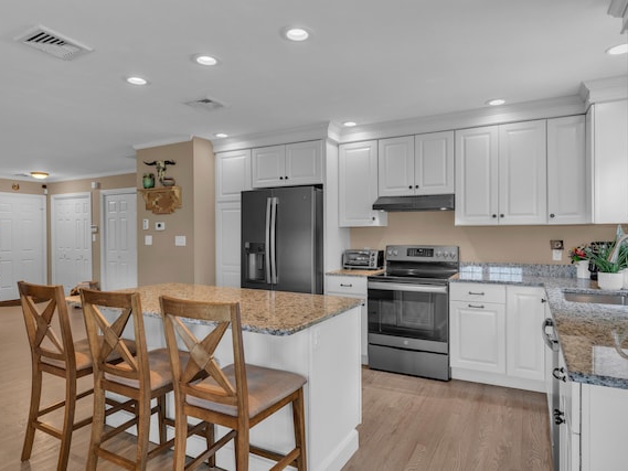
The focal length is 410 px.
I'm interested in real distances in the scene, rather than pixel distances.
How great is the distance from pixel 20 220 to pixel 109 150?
387 centimetres

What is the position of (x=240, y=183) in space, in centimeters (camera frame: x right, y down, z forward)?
(-82, -58, 462)

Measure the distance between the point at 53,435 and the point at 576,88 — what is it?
4030 mm

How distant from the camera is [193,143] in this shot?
179 inches

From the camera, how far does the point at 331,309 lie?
7.00 feet

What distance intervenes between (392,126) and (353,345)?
2.38m

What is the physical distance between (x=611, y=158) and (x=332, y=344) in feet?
8.14

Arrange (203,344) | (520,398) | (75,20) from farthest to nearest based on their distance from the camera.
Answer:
(520,398) → (75,20) → (203,344)

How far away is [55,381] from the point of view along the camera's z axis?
353cm

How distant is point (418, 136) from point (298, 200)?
1.29 metres

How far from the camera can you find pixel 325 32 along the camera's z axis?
224 cm

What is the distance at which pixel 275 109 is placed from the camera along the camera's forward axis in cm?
360

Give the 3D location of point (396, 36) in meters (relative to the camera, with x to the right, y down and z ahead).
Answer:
(0.46, -1.10, 2.28)

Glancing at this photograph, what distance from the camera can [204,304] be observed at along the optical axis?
152cm

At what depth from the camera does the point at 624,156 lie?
2.95m

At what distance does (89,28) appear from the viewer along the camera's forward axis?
7.13ft

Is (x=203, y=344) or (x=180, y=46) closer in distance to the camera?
(x=203, y=344)

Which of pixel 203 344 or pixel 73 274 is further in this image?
pixel 73 274

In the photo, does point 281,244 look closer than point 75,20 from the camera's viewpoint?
No

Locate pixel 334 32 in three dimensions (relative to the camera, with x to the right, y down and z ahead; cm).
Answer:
(11, -110, 224)

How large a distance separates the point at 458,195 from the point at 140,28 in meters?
2.79

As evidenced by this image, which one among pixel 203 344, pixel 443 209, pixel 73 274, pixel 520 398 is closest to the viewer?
pixel 203 344

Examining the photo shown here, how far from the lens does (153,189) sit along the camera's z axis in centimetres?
479
